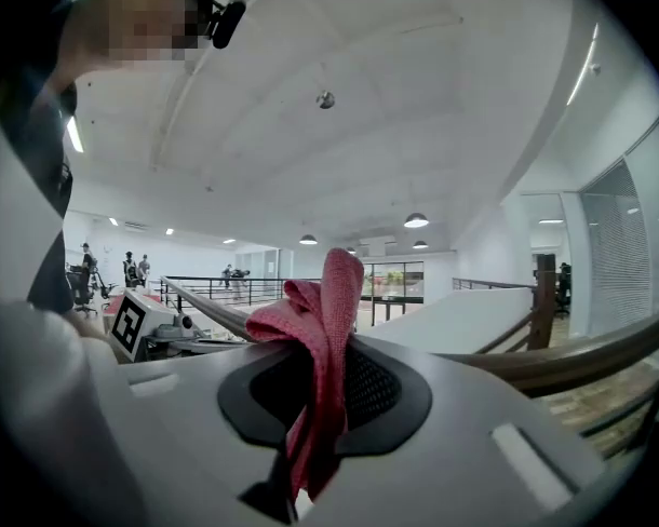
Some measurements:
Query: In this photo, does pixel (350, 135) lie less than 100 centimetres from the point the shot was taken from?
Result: Nope.
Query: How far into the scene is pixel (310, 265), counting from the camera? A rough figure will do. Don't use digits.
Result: Six hundred ninety-nine centimetres.
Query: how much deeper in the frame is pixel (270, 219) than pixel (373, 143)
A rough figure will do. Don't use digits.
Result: Two hundred fifty-two centimetres.
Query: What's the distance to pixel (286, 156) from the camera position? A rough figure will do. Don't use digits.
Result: Two hundred eighty-one centimetres.
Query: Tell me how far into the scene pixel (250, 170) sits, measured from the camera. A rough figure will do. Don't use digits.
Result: Three hundred fifteen centimetres.
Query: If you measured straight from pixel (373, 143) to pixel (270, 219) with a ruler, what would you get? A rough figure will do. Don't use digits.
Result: Three hundred seventy-five centimetres.
